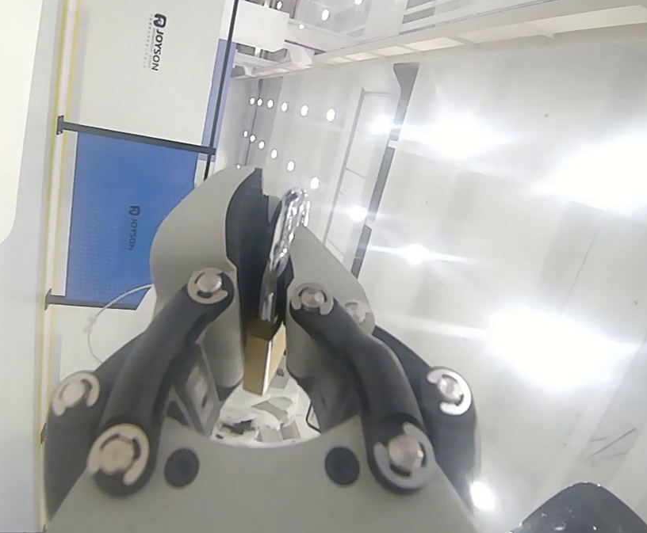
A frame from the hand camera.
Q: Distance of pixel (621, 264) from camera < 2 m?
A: no
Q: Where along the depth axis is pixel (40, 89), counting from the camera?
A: About 2.05 m from the camera.
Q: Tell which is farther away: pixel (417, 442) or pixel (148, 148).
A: Pixel (148, 148) is further away.
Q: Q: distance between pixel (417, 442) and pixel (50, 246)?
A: About 3.44 m.
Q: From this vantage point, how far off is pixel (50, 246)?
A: The depth is 2.74 m.
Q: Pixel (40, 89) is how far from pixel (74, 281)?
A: Straight line: 1.55 m.
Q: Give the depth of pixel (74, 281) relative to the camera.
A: Depth: 2.92 m.
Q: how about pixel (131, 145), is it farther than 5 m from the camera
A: no
